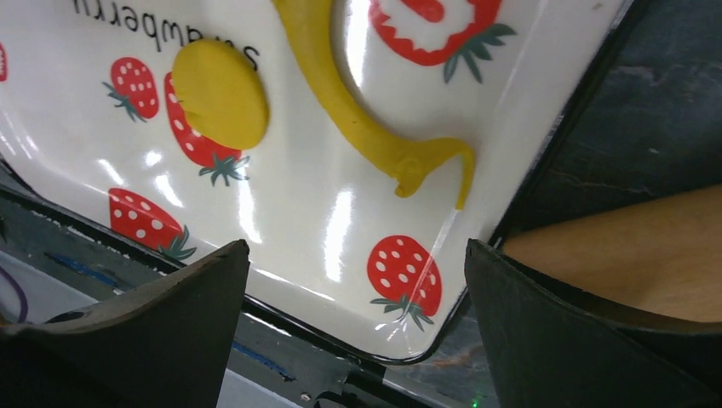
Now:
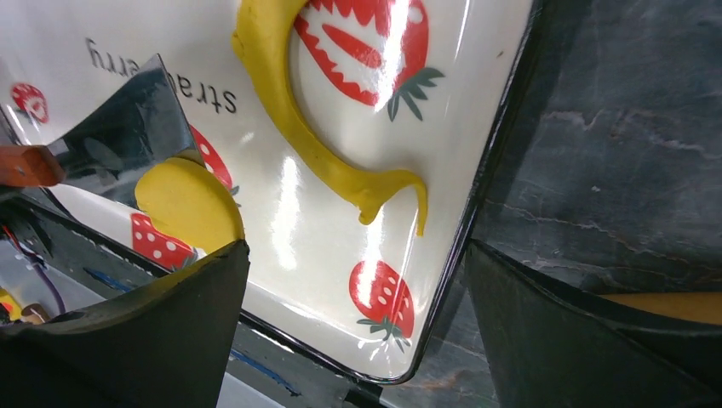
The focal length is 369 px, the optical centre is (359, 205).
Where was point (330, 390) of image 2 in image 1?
[328, 373]
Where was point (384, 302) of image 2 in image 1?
[405, 280]
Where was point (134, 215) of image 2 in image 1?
[112, 190]
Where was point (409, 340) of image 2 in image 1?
[431, 318]
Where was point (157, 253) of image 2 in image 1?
[140, 233]
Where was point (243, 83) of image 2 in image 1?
[273, 37]
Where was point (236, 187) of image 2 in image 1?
[246, 157]
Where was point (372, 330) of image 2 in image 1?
[386, 310]
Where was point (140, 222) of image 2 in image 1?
[119, 198]
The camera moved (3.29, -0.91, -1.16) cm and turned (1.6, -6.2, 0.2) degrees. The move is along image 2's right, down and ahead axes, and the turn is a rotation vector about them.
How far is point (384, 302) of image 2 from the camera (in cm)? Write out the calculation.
In image 1: (405, 280)
Lens distortion: small
Without the rotation = (405, 280) rotated by (-1.6, 6.2, -0.2) degrees = (447, 292)
Parallax in x = 447 - 384 = 63 px
Pixels from centre = 447 - 359 = 88 px
Depth = (focal length * move right - pixels from centre * move ahead) / parallax = (369 * 3.29 - 88 * (-1.16)) / 63 = (1214.01 - (-102.08)) / 63 = 1316.09 / 63 = 20.9 cm
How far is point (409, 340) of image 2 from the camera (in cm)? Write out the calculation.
In image 1: (431, 318)
Lens distortion: small
Without the rotation = (431, 318) rotated by (-1.6, 6.2, -0.2) degrees = (475, 332)
Parallax in x = 475 - 409 = 66 px
Pixels from centre = 475 - 359 = 116 px
Depth = (focal length * move right - pixels from centre * move ahead) / parallax = (369 * 3.29 - 116 * (-1.16)) / 66 = (1214.01 - (-134.56)) / 66 = 1348.57 / 66 = 20.4 cm
